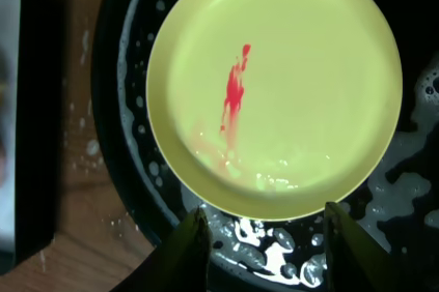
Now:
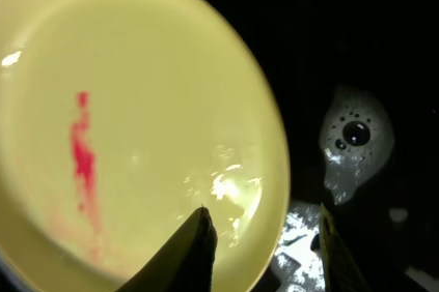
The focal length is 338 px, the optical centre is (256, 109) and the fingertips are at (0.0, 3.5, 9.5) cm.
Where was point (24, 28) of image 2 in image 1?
out of view
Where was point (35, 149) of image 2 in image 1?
[198, 82]
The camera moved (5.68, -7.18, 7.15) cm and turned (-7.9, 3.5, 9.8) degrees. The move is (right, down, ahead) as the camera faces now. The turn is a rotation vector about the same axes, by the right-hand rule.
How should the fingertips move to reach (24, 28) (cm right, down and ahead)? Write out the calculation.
Match in image 1: out of view, so can't triangulate
Estimated depth ≈ 16.8 cm
Right of the camera ≈ -11.7 cm
Down from the camera ≈ -4.1 cm
Offset = (right, down, depth) - fingertips = (-11.7, -4.1, 16.8) - (0.0, 3.5, 9.5) = (-11.7, -7.6, 7.3) cm
Would the fingertips close on that exact spot? no
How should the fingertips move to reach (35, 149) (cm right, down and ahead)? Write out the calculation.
Match in image 1: (198, 82)
Lens distortion: small
Without the rotation = (198, 82) rotated by (7.9, -3.5, -9.8) degrees = (167, 46)
Shift in x = 167 - 35 = 132 px
Pixels from centre = 167 - 256 = -89 px
Depth = (focal length × move right - pixels from centre × move ahead) / shift = (338 × 5.68 - (-89) × 7.15) / 132 = (1919.84 - (-636.35)) / 132 = 2556.19 / 132 = 19.4 cm
Right of the camera = (x - centre x) × depth / focal length = (35 - 256) × 19.4 / 338 = -12.7 cm
Down from the camera = (y - centre y) × depth / focal length = (149 - 109) × 19.4 / 338 = 2.3 cm
Offset = (right, down, depth) - fingertips = (-12.7, 2.3, 19.4) - (0.0, 3.5, 9.5) = (-12.7, -1.2, 9.9) cm
Would the fingertips close on that exact spot? no
